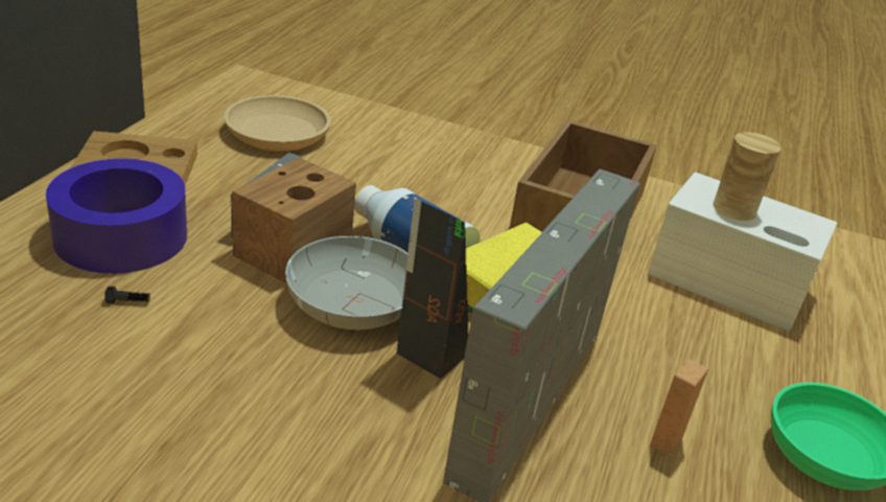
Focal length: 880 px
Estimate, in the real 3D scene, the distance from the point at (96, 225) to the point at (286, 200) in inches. 6.0 inches.
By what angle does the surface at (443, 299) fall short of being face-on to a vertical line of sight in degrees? 90°.
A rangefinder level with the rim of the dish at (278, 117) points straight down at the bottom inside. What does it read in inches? 0.7 inches.
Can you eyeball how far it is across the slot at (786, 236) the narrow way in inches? 0.8 inches.
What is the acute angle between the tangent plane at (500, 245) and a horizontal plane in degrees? 0°.
